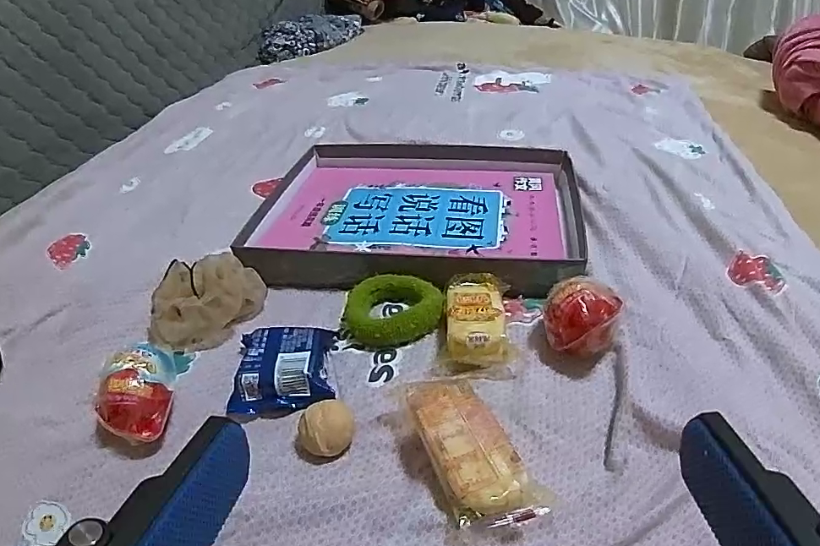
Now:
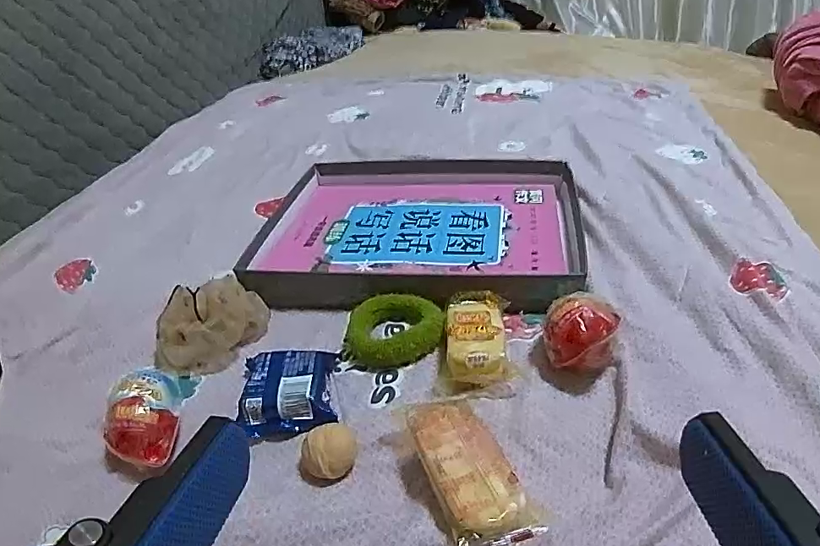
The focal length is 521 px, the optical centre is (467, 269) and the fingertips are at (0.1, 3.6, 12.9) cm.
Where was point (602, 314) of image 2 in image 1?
[604, 297]
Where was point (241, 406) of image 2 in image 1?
[237, 381]
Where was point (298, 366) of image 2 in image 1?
[296, 343]
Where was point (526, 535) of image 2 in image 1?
[527, 515]
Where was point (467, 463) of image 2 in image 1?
[469, 441]
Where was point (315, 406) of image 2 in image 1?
[313, 382]
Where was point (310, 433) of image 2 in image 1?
[307, 409]
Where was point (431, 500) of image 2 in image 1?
[431, 479]
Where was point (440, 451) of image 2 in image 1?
[441, 429]
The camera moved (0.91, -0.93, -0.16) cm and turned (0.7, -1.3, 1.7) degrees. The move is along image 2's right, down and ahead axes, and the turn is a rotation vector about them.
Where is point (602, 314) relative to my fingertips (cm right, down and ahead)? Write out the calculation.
In image 1: (604, 297)
Lens distortion: small
Corrected for the turn = (604, 297) rotated by (-0.7, 1.3, -1.7) degrees = (618, 299)
Shift in x = 618 - 602 = 16 px
Pixels from centre = 618 - 467 = 151 px
Depth = (focal length × move right - pixels from centre × move ahead) / shift = (521 × 0.91 - 151 × (-0.16)) / 16 = (474.11 - (-24.16)) / 16 = 498.27 / 16 = 31.1 cm
Right of the camera ≈ 8.3 cm
Down from the camera ≈ 2.8 cm
From the fingertips = (right, down, depth) - fingertips = (8.3, 2.8, 31.1) - (0.1, 3.6, 12.9) = (8.2, -0.8, 18.2) cm
If I closed now, would that point be between the fingertips? no
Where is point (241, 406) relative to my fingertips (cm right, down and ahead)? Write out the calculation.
In image 1: (237, 381)
Lens distortion: too large to triangulate
Estimated depth ≈ 30.4 cm
Right of the camera ≈ -14.5 cm
Down from the camera ≈ 8.8 cm
From the fingertips = (right, down, depth) - fingertips = (-14.5, 8.8, 30.4) - (0.1, 3.6, 12.9) = (-14.6, 5.2, 17.5) cm
If I closed now, would that point be between the fingertips? no
